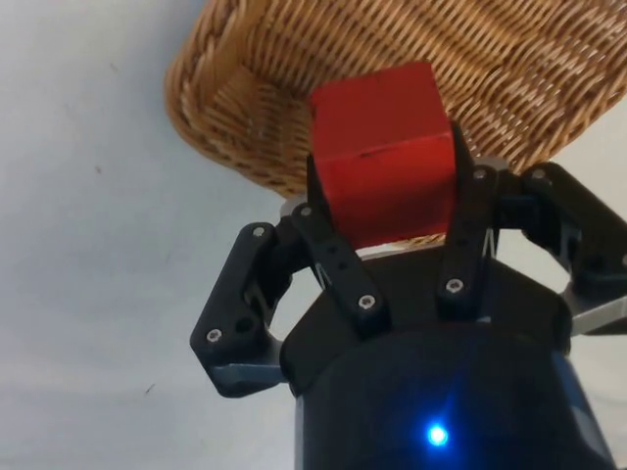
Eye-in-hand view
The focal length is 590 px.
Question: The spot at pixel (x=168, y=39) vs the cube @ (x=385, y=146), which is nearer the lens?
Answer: cube @ (x=385, y=146)

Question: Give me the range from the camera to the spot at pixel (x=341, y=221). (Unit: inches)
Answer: 7.5

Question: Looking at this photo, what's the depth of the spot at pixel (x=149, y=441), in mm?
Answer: 605

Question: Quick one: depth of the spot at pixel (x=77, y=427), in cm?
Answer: 56.3

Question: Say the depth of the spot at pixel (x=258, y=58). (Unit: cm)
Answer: 30.6

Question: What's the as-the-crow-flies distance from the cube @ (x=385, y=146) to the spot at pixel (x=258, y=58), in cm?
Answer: 15.7

